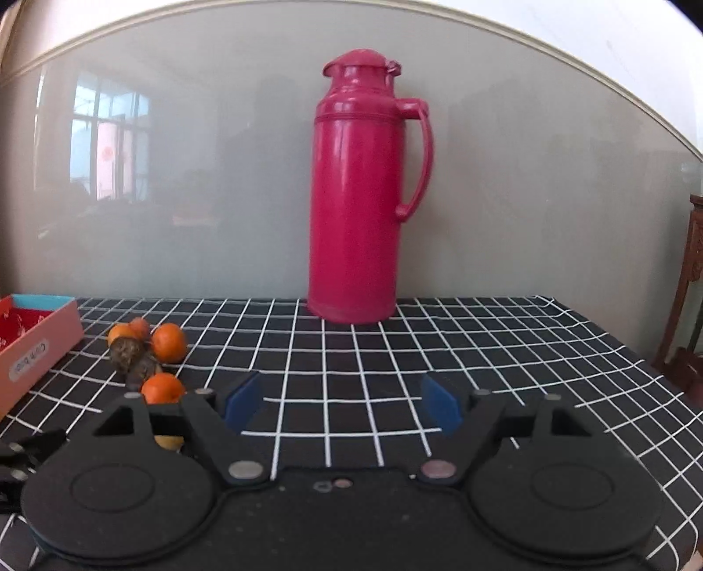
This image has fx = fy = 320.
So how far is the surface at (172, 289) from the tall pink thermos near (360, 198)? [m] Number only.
0.370

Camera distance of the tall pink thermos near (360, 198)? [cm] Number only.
40.4

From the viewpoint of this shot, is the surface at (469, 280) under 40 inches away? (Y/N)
Y

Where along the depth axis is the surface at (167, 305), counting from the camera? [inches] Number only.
18.7

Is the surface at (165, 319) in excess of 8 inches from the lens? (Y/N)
Y

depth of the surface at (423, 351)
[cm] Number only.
38.5

